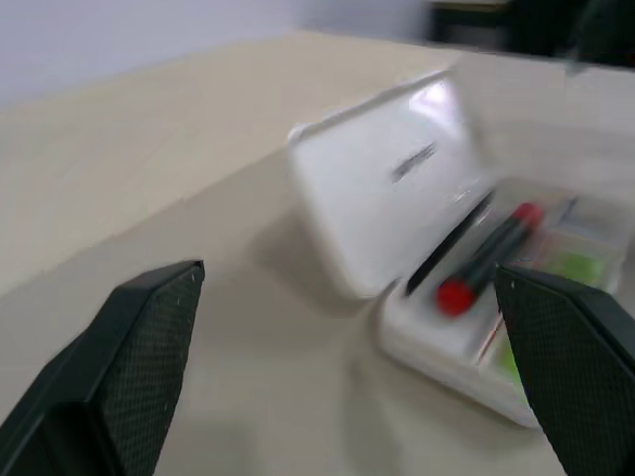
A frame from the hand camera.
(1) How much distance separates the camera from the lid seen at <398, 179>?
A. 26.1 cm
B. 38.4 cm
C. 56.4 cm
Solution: A. 26.1 cm
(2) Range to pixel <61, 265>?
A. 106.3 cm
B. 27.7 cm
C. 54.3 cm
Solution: B. 27.7 cm
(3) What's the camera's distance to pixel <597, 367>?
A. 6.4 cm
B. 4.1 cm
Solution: A. 6.4 cm
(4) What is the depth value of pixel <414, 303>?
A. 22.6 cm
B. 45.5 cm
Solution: A. 22.6 cm
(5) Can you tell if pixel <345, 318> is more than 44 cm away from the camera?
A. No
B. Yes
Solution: A. No
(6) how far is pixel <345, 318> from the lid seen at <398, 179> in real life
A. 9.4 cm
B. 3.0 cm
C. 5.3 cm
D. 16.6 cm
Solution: A. 9.4 cm
